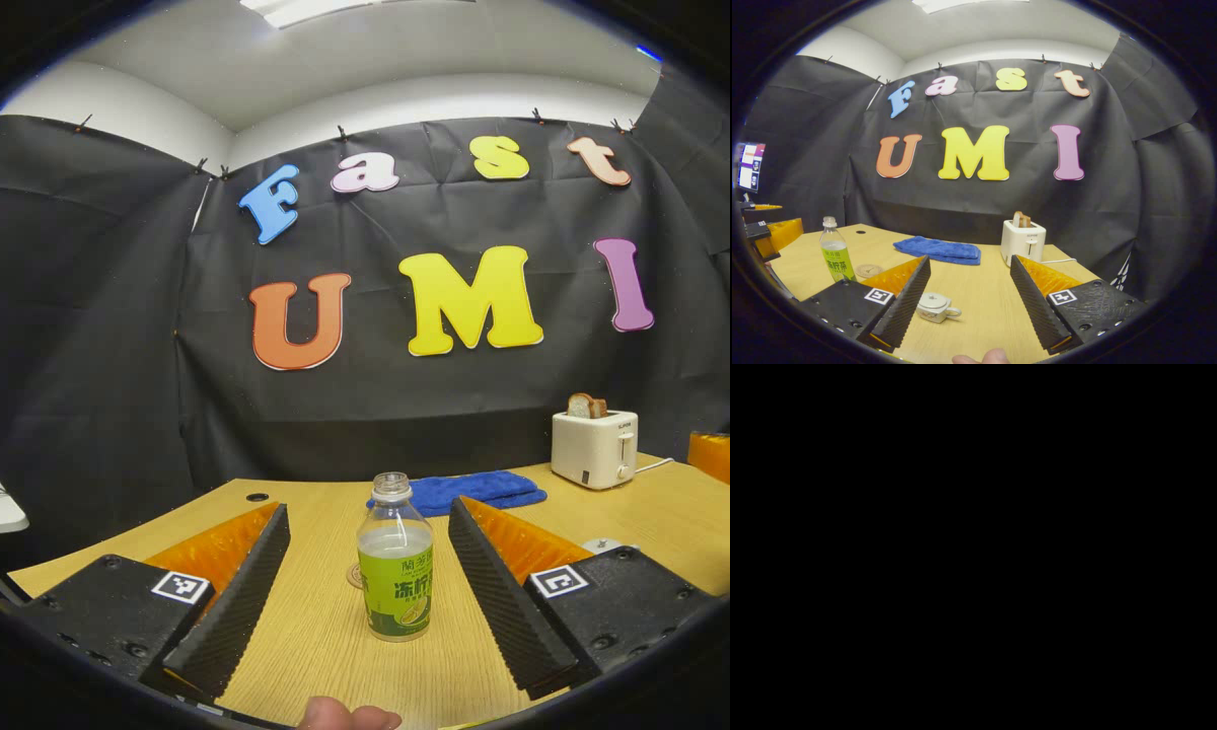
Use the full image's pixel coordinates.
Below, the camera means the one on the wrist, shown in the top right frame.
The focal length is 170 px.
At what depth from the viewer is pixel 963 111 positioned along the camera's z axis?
83.0 centimetres

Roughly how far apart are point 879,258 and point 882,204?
47.1cm

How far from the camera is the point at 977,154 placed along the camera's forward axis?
76.5cm

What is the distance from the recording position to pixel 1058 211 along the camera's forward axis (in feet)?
2.116

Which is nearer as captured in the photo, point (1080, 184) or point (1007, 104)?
point (1080, 184)

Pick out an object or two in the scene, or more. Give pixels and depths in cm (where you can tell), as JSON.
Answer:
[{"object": "small white teapot", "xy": [934, 307]}, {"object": "toaster", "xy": [1023, 242], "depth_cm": 45.5}]

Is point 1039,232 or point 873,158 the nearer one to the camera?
point 1039,232

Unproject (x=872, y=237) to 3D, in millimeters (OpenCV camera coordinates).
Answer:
(-507, 310, 630)

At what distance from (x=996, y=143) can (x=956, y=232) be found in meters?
0.526

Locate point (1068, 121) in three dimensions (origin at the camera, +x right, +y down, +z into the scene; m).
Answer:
(0.480, -0.354, 0.658)

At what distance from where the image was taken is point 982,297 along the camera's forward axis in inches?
11.74

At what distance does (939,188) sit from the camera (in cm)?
77.6

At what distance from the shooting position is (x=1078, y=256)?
57.5 centimetres

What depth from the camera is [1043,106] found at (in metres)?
0.725

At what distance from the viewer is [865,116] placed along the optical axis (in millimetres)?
1024

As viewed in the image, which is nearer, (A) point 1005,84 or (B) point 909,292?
(B) point 909,292

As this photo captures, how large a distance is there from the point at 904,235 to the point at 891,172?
0.420 metres

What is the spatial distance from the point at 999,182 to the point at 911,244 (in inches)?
19.81
